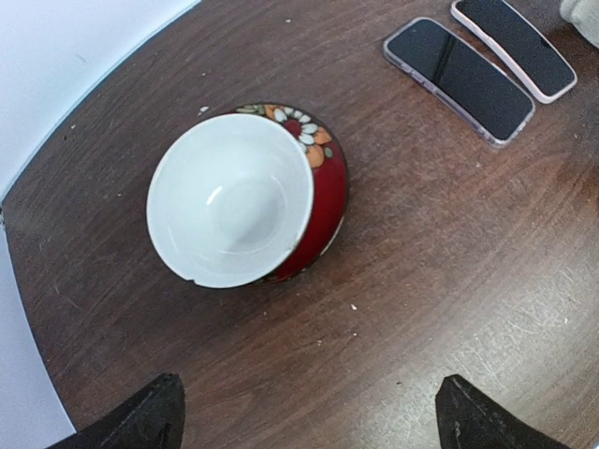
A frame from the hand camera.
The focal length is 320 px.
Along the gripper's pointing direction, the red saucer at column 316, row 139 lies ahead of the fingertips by 198 millimetres.
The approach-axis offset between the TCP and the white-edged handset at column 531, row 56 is 231 millimetres.
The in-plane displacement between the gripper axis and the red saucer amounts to 4 millimetres right and 54 millimetres up.
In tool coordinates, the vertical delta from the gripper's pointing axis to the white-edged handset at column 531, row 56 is 159 millimetres up.
